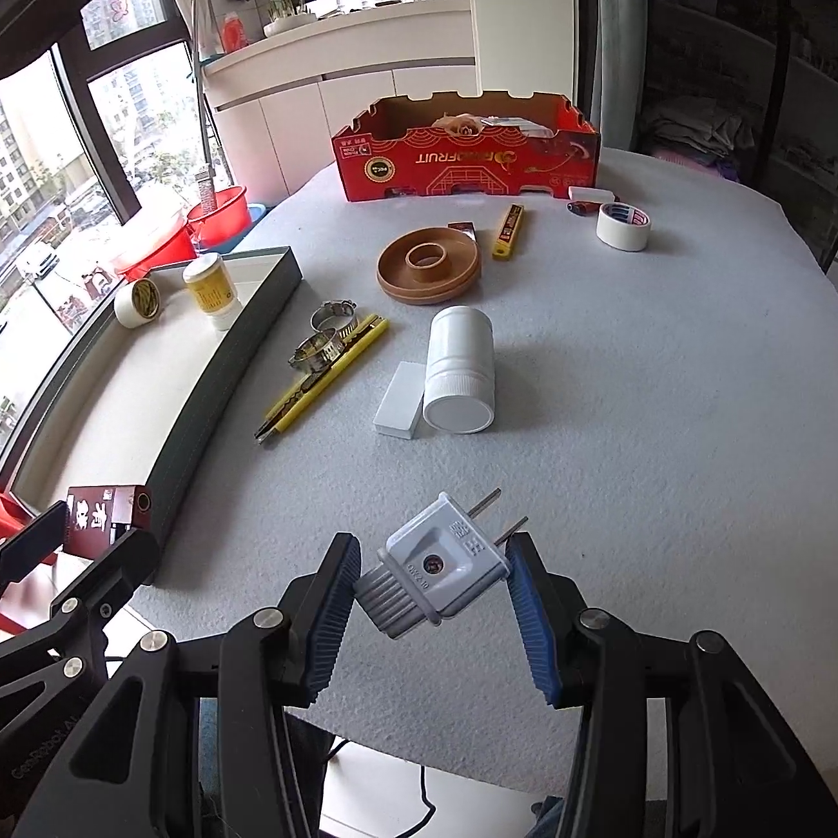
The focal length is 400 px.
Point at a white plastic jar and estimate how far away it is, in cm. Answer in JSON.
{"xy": [459, 368], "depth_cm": 20.6}
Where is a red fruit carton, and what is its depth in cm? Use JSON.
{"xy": [390, 152], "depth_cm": 34.8}
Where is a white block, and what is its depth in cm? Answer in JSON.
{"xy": [398, 414], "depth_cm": 22.9}
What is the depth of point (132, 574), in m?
0.105
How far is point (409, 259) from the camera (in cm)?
29.0
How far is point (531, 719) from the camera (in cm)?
14.8
